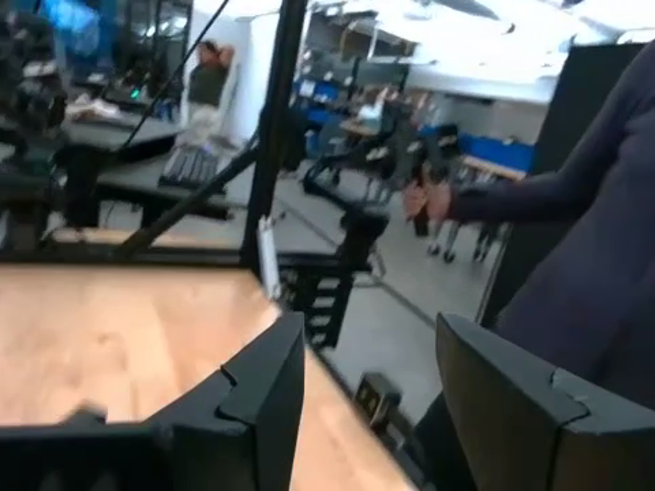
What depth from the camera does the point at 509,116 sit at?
4.663 meters

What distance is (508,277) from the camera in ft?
8.248

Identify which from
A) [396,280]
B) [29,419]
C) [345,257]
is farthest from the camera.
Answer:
[396,280]

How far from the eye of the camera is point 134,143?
3.725 ft

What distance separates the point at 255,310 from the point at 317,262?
245 mm

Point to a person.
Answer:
(654, 217)

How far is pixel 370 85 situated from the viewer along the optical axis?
4.974 meters

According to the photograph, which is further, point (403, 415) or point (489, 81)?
point (489, 81)

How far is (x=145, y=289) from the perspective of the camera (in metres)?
0.664

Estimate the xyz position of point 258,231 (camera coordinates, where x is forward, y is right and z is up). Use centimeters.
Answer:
(80.6, -12.5, 2.6)

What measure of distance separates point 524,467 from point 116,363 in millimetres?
508

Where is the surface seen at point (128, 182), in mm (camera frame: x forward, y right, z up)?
(996, -448, 143)

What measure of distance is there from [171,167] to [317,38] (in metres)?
4.449

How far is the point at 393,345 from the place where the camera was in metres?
2.530

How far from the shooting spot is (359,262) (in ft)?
3.140

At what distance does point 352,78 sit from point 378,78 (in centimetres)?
29.4

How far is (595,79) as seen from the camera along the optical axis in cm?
213.1

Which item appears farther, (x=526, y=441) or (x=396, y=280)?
(x=396, y=280)
